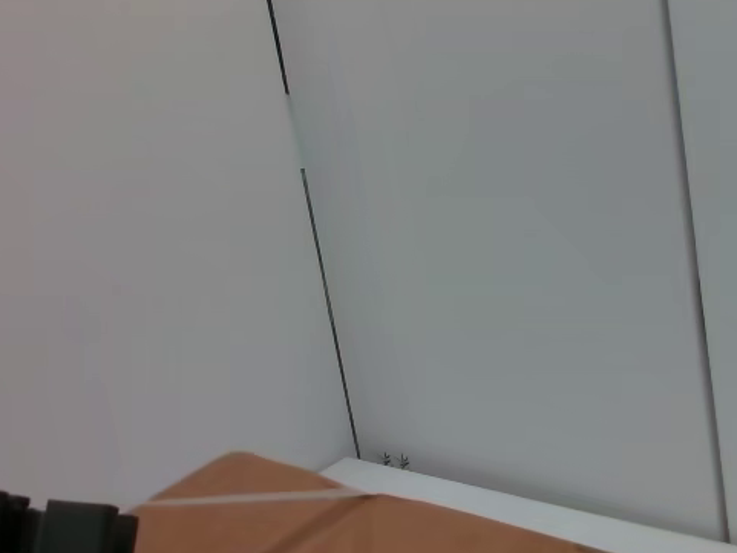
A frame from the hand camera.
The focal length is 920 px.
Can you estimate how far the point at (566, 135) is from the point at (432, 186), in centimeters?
~14.9 centimeters

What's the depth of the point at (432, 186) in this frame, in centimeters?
About 85.4 centimeters.

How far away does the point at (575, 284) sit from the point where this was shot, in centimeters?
The camera is 78.2 centimeters from the point at (575, 284).

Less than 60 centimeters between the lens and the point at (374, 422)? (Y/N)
N

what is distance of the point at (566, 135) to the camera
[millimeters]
It's roughly 746 millimeters from the lens.

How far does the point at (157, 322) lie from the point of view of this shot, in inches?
The point at (157, 322) sits about 33.0 inches away.

